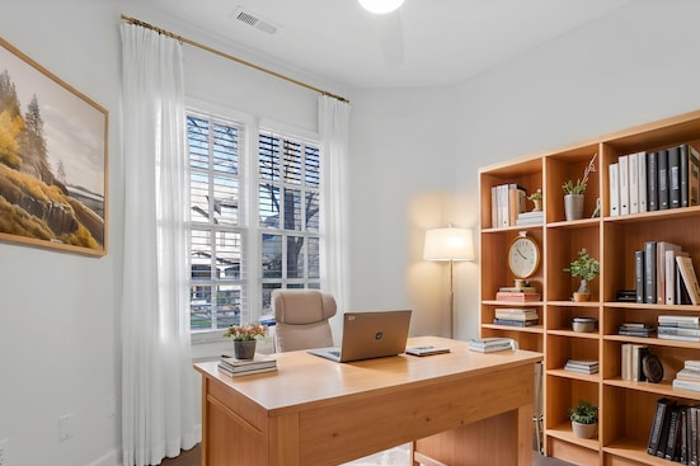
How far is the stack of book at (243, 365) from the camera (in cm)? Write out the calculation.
Edge pixels: (217, 366), (277, 365)
Actual size ≈ 23.8 cm
Size in pixels = √((277 - 217)² + (366 - 365)²) = 60 px
Focal length ≈ 430 px
Depth = focal length × actual size / size in pixels = 430 × 23.8 / 60 = 170.6 cm
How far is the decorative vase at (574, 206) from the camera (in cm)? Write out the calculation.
Edge pixels: (573, 193), (573, 221)
Actual size ≈ 17.3 cm
Size in pixels = 221 - 193 = 28 px
Depth = focal length × actual size / size in pixels = 430 × 17.3 / 28 = 265.7 cm
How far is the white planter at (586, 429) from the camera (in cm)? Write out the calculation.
Edge pixels: (571, 429), (597, 431)
Actual size ≈ 15.8 cm
Size in pixels = √((597 - 571)² + (431 - 429)²) = 26 px
Depth = focal length × actual size / size in pixels = 430 × 15.8 / 26 = 261.3 cm
